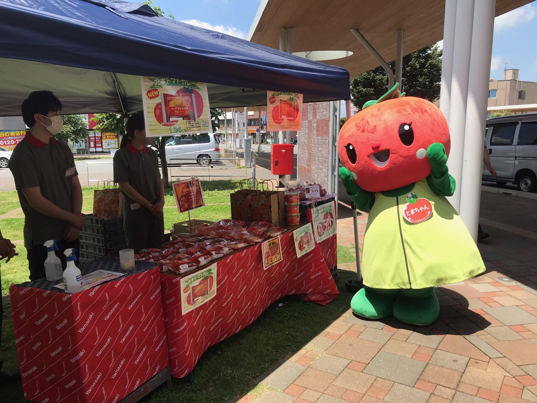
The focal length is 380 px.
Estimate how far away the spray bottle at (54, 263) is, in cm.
220.9
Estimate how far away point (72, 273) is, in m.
2.039
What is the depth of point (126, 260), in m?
2.387
